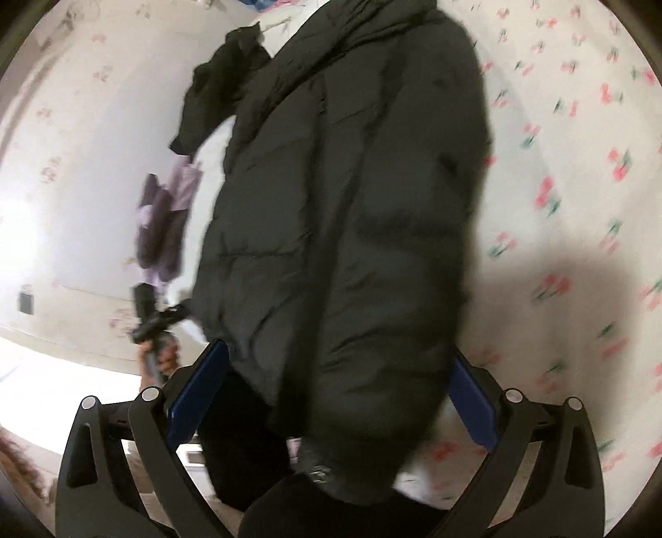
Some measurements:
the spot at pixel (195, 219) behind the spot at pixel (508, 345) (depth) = 48.7 cm
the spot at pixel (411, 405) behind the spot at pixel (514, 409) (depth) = 3.7 cm
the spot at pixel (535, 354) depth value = 6.9 cm
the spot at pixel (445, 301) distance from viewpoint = 9.5 cm
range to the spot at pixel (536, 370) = 6.7 cm
